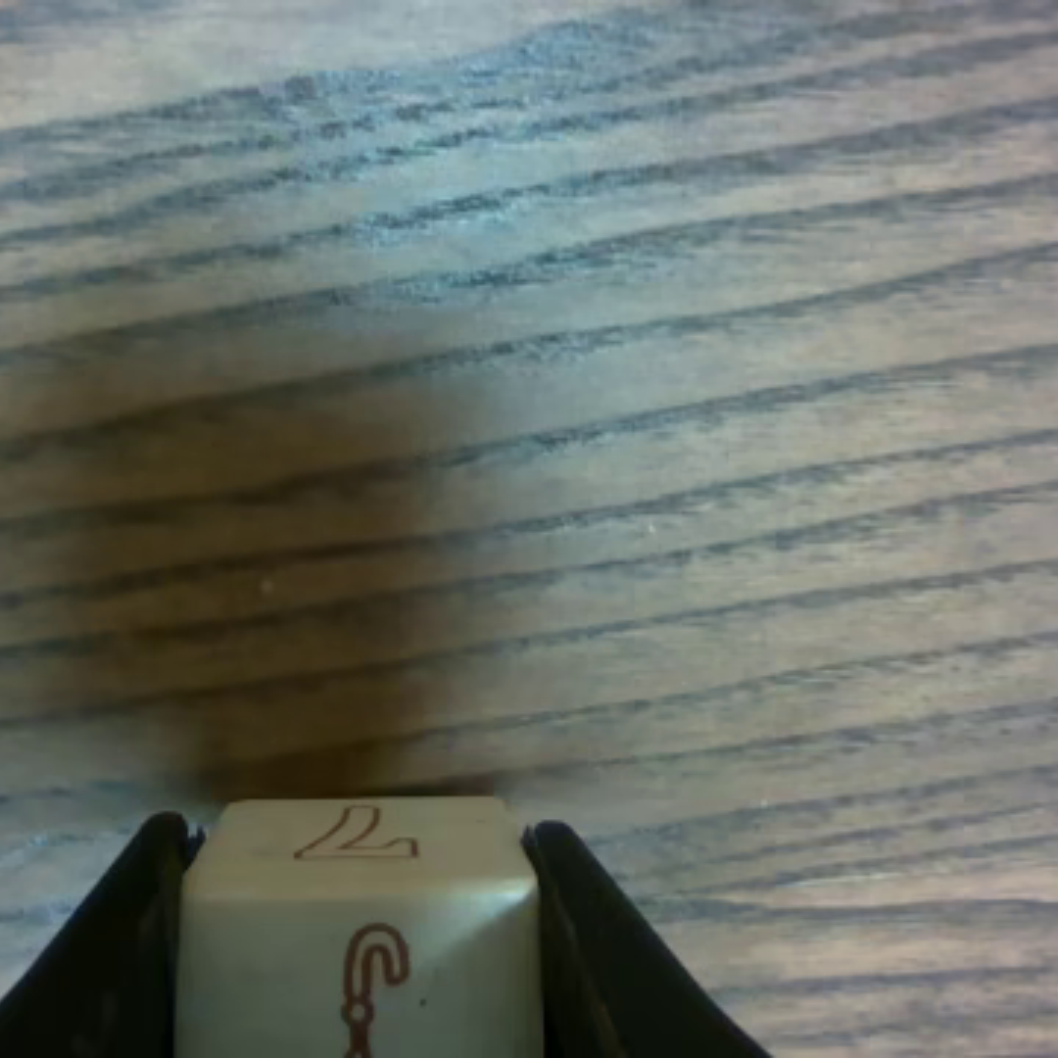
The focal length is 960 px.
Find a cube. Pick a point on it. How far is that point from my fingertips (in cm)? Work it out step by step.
Where the fingertips would meet: pixel (388, 874), depth ~ 9.5 cm
Cube: pixel (357, 924), depth ~ 7.8 cm
Ahead = object depth - fingertip depth = 7.8 - 9.5 = -1.7 cm
Right of the fingertips ~ -0.3 cm
Down from the fingertips ~ -0.2 cm
Total distance = sqrt(ahead**2 + right**2 + down**2) = sqrt((-1.7)**2 + (-0.3)**2 + (-0.2)**2) = 1.7 cm
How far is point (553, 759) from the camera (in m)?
0.112
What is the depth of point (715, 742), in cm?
11.3
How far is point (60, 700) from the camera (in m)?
0.106
